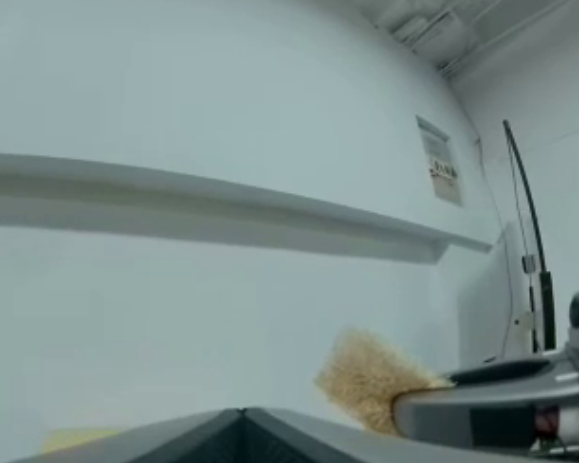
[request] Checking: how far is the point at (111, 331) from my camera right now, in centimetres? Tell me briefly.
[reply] The range from the camera to the point at (111, 331) is 67.1 cm.
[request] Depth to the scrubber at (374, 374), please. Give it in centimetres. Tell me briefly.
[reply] The scrubber at (374, 374) lies at roughly 16.0 cm from the camera.
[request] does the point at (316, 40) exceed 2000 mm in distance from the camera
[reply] No.
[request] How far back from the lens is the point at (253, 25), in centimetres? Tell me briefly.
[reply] From where the picture was taken, the point at (253, 25) is about 105.2 cm away.
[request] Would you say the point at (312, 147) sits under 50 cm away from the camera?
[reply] No.
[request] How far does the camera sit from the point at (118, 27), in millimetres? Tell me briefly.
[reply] The point at (118, 27) lies at roughly 735 mm from the camera.
